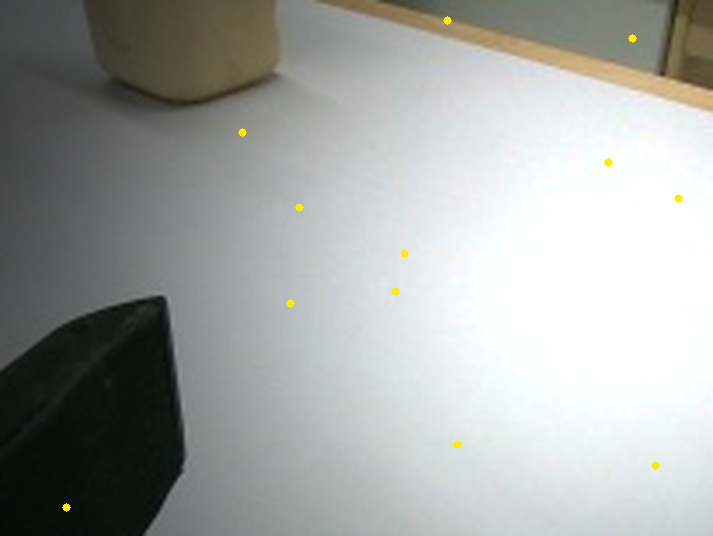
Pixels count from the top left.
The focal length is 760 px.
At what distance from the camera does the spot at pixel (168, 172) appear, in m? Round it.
0.35
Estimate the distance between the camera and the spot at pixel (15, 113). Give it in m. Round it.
0.41
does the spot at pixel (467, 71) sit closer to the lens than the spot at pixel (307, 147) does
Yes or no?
no
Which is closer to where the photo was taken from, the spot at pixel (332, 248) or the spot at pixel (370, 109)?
spot at pixel (332, 248)
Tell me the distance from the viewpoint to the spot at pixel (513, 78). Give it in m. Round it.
0.45
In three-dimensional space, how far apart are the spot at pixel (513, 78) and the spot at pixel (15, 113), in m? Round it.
0.27
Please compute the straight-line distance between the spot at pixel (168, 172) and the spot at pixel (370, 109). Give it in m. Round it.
0.12
